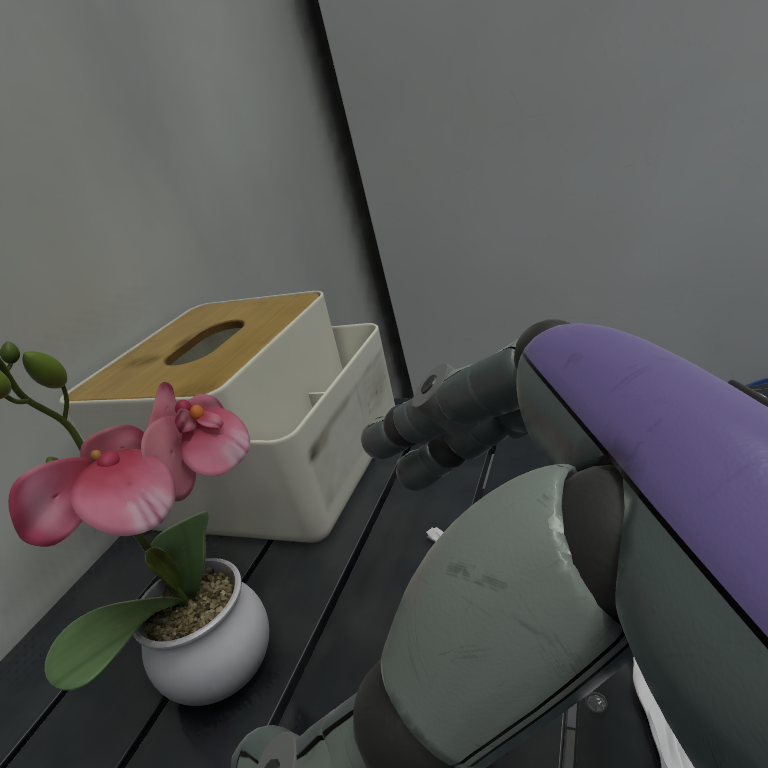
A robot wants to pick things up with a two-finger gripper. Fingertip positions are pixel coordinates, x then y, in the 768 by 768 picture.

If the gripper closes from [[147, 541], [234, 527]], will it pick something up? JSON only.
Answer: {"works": false, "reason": "misses"}

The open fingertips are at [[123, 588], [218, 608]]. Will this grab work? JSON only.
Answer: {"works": true}

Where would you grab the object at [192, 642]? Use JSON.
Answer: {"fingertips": [[26, 698], [244, 566]]}

